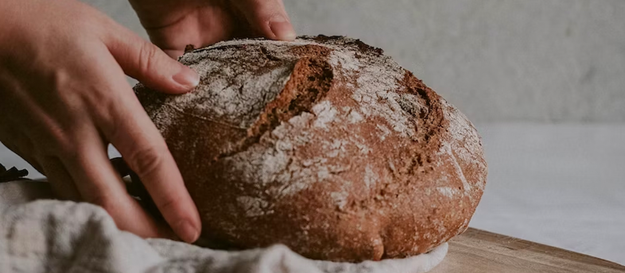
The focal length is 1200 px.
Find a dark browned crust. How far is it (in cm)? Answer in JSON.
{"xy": [314, 206], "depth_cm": 69.1}
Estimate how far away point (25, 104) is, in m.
0.710
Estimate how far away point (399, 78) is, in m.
0.790
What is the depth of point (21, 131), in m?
0.728
